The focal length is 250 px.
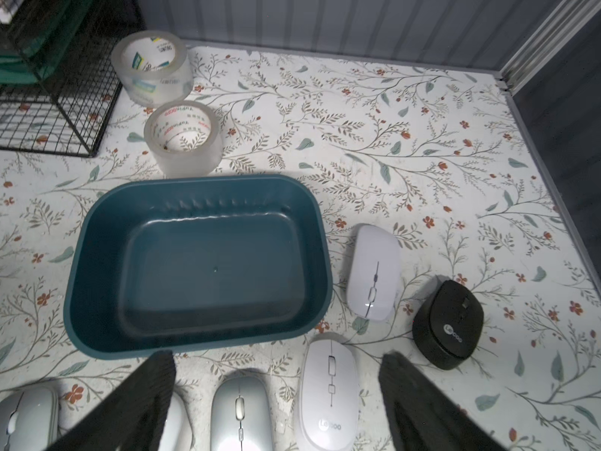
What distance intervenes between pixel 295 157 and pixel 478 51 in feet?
1.495

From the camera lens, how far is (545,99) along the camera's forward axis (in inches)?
20.16

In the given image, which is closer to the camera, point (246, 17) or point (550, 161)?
point (246, 17)

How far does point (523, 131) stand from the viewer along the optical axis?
0.490 metres

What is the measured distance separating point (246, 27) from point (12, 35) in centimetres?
36.1

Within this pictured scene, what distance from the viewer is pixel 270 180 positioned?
0.299 meters

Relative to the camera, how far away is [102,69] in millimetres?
401

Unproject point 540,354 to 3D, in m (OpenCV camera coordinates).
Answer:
(0.281, 0.142, 0.324)

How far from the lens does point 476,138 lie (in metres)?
0.454

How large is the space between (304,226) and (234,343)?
15.2 cm

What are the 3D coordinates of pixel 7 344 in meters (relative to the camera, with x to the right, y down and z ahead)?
(-0.306, 0.116, 0.241)

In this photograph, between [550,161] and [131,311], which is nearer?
[131,311]

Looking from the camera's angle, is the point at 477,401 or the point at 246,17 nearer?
the point at 477,401

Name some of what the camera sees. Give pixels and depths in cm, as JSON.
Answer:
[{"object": "white mouse", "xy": [373, 273], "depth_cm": 31.0}, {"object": "storage box", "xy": [200, 265], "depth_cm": 29.9}, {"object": "black mouse", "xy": [446, 324], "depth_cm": 29.6}]

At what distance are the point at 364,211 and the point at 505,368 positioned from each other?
232mm

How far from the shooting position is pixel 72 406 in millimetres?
234

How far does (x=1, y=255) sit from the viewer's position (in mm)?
270

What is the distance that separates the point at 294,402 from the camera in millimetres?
266
